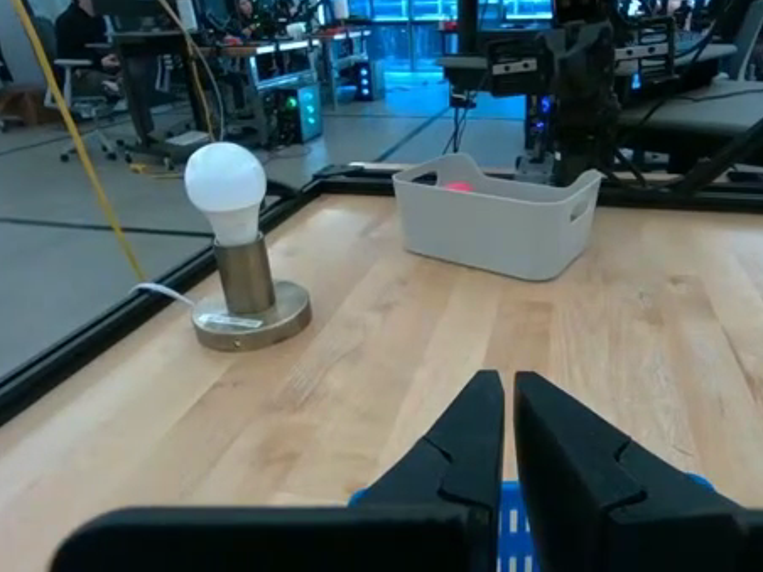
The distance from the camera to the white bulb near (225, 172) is 40 centimetres.
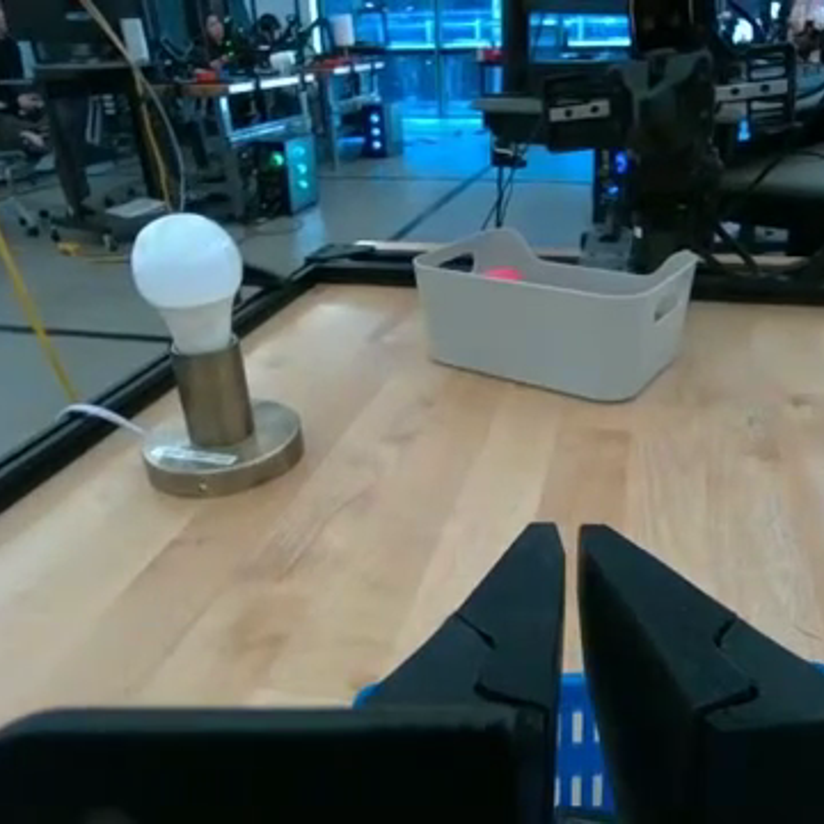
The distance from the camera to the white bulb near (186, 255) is 40 centimetres.
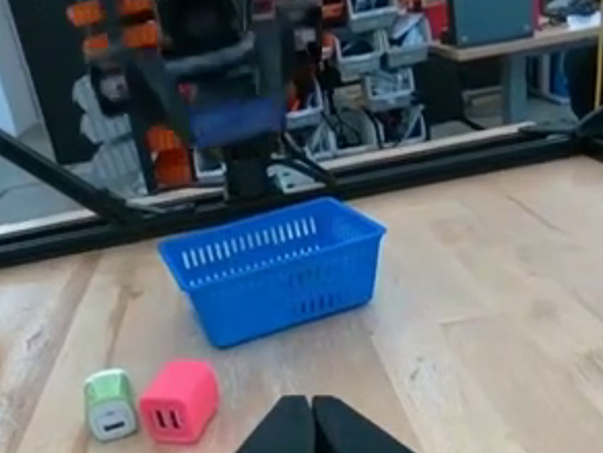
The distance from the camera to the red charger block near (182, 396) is 38 centimetres.
